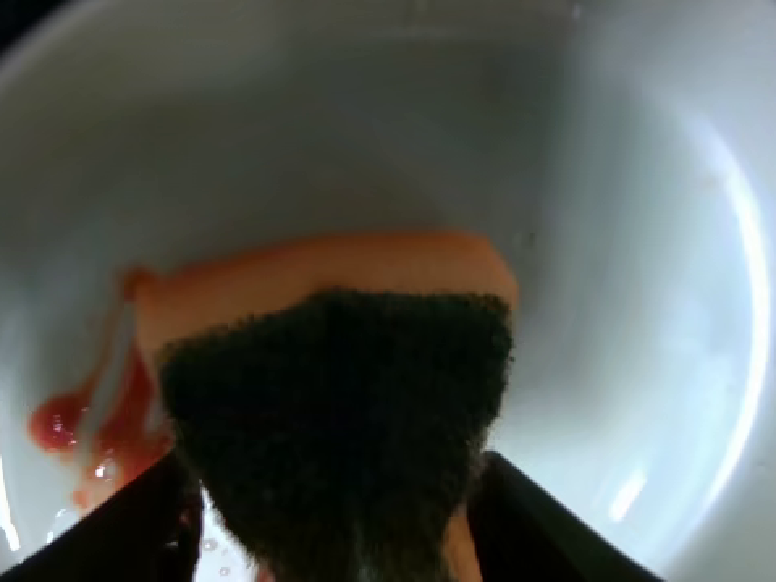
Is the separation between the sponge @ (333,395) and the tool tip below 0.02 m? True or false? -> False.
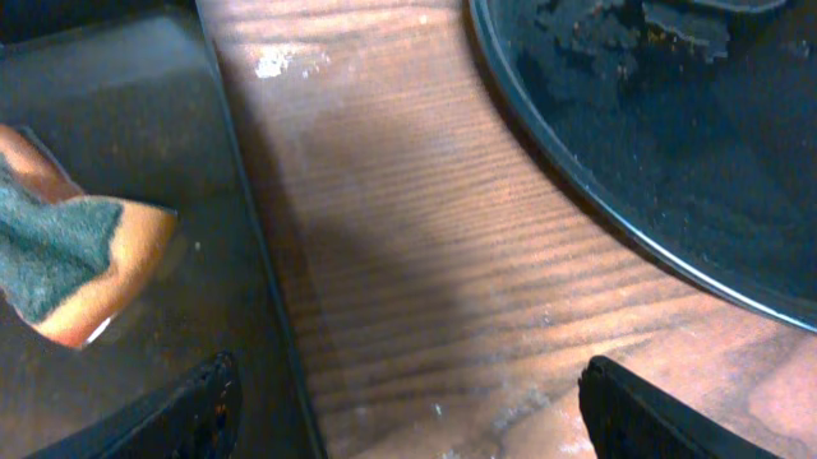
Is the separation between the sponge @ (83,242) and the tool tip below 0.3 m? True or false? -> True.
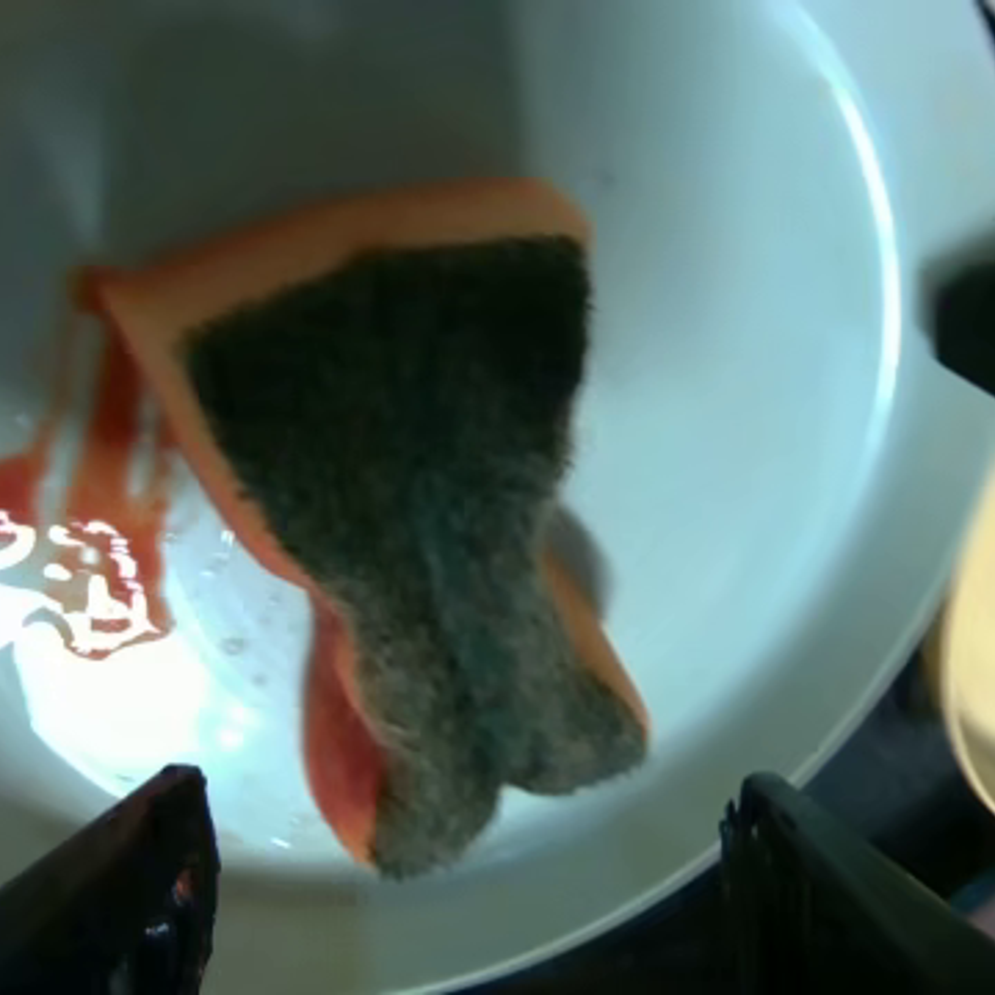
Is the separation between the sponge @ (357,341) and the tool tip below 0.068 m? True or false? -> True.
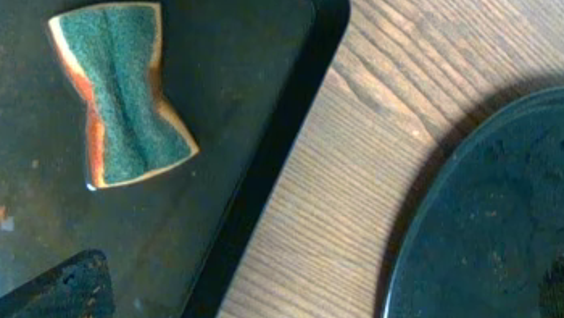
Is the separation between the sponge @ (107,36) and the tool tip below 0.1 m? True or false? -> False.
